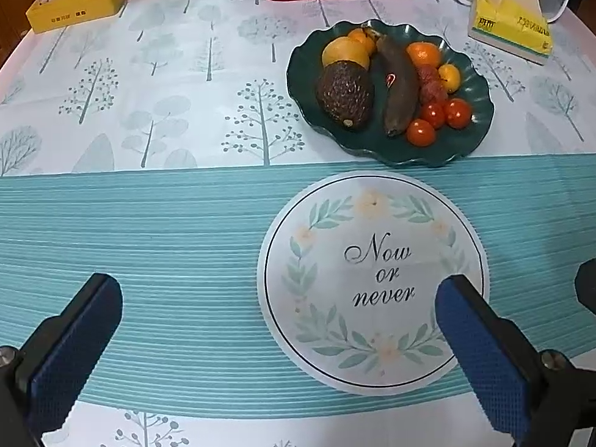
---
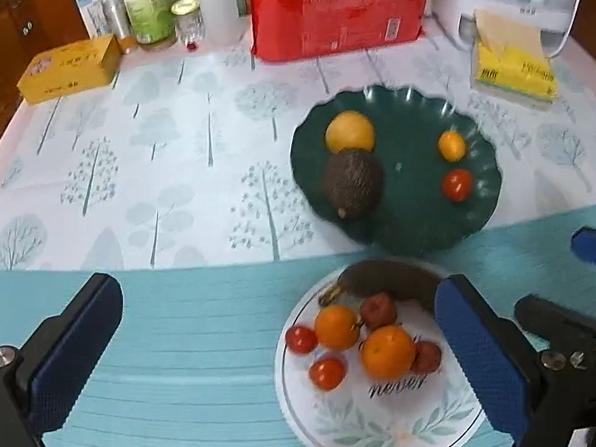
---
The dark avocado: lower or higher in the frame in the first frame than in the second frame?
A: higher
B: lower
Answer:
A
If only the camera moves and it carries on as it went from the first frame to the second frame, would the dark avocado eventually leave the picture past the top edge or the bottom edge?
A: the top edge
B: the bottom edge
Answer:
B
